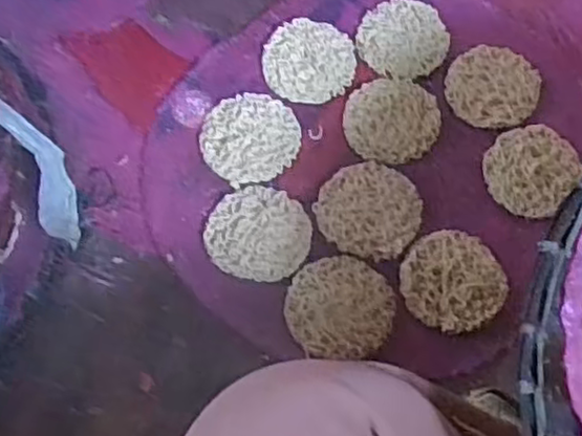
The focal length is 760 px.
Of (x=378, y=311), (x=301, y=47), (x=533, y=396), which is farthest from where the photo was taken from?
(x=301, y=47)

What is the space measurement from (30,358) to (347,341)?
227 mm

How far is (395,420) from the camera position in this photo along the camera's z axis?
0.338m

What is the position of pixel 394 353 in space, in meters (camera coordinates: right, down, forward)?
(0.074, 0.097, 0.539)

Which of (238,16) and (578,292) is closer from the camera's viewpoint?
(578,292)

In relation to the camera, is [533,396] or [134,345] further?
[134,345]

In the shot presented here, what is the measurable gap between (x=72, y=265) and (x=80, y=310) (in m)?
0.034

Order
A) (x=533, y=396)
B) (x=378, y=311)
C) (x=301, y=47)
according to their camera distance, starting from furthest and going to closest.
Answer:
(x=301, y=47) → (x=378, y=311) → (x=533, y=396)

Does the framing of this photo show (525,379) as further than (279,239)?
No

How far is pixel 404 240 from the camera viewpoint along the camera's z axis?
0.559 metres

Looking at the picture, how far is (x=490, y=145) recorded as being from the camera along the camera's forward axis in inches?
23.18

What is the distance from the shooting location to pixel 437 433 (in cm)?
34.7

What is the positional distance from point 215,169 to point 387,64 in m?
0.164

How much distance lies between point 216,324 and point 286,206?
0.331 ft

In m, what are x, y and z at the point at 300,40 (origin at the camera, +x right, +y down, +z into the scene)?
(0.008, -0.143, 0.614)

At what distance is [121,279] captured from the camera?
1.852 feet

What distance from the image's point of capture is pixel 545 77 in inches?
24.28

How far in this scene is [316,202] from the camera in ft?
1.872

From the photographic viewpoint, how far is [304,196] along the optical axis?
573mm

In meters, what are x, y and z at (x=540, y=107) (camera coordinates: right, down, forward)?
(0.201, -0.089, 0.603)

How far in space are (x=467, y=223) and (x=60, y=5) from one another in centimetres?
37.0

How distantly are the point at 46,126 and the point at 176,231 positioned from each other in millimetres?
120

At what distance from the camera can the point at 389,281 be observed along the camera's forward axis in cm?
55.3
